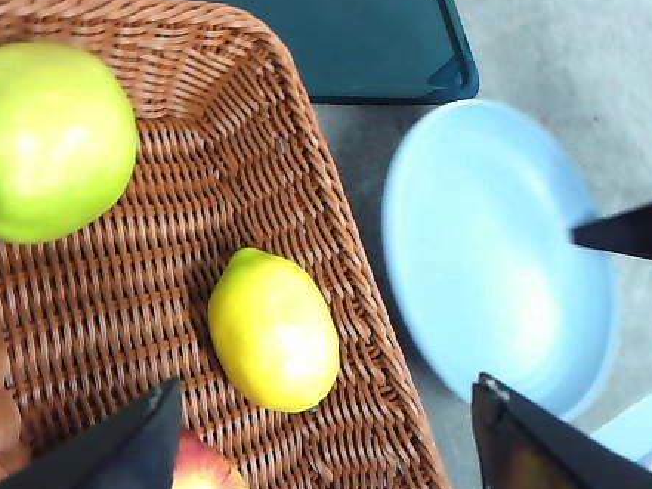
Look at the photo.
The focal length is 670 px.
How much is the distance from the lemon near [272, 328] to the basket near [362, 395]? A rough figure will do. 68 millimetres
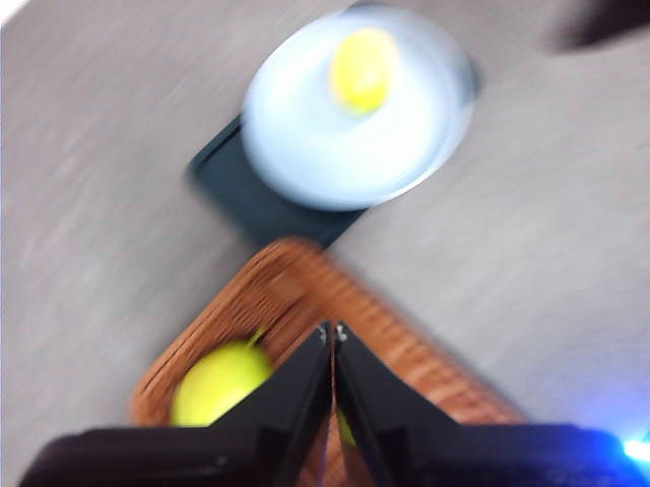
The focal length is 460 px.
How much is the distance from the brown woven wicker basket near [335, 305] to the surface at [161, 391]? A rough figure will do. 155 millimetres
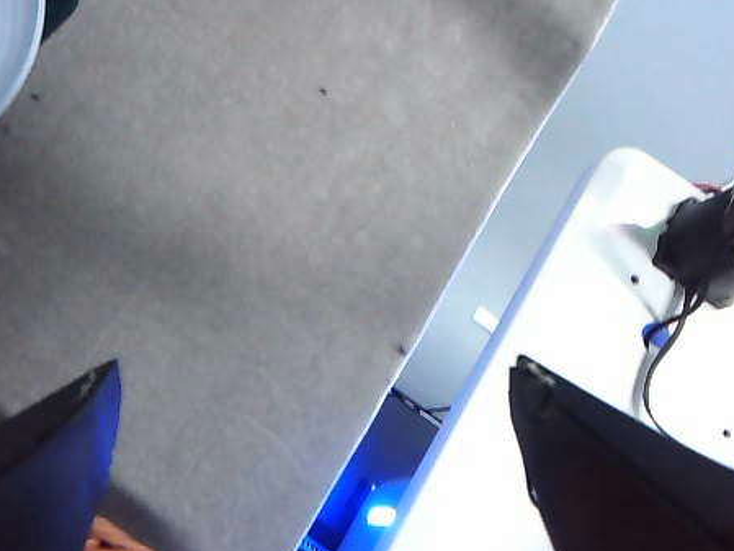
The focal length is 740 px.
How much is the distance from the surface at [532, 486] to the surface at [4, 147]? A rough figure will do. 364 millimetres
